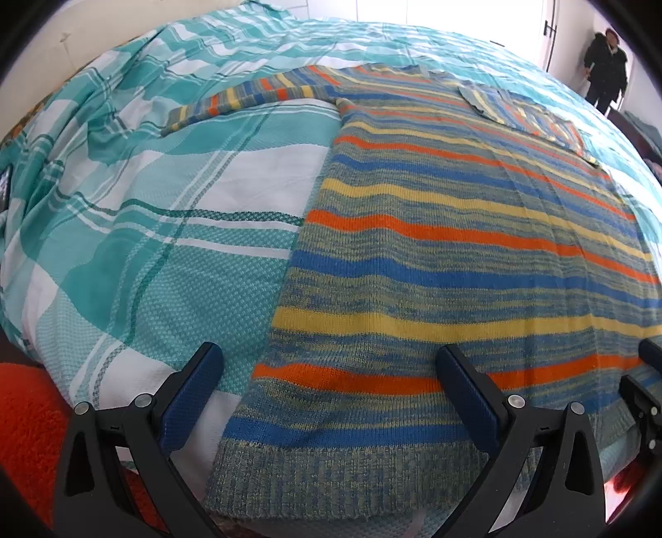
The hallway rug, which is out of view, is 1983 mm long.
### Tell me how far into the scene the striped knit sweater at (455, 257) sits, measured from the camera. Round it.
12 cm.

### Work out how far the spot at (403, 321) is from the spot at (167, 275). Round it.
12 cm.

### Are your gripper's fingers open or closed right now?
They are open.

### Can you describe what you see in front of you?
A striped knit garment is spread out on a rumpled, patterned cloth that looks like bedding, with gripper fingers near the bottom of the view. Something red and fuzzy shows in the lower left corner. A person in dark clothing stands in the background at the upper right.

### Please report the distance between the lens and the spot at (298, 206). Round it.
14 cm.

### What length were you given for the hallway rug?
1983 mm

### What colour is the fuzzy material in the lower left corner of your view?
The fuzzy material there is red.

